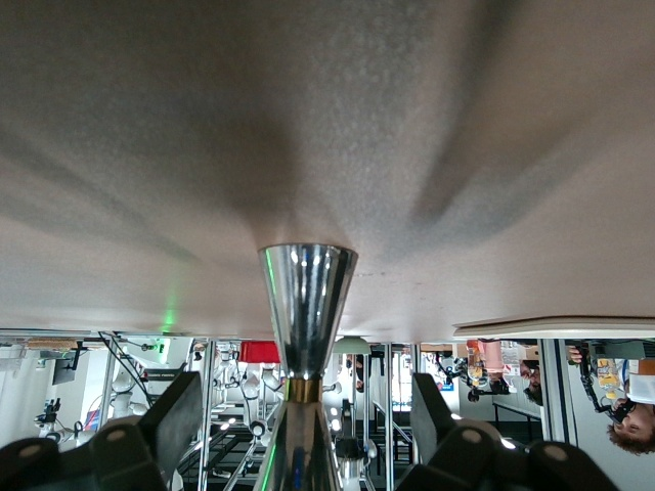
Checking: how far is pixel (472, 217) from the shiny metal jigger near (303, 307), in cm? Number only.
6.9
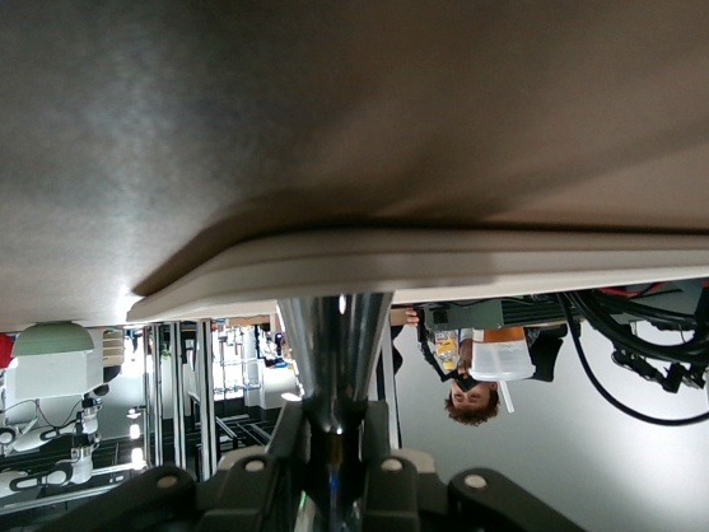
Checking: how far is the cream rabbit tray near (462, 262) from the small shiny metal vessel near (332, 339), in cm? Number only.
4.0
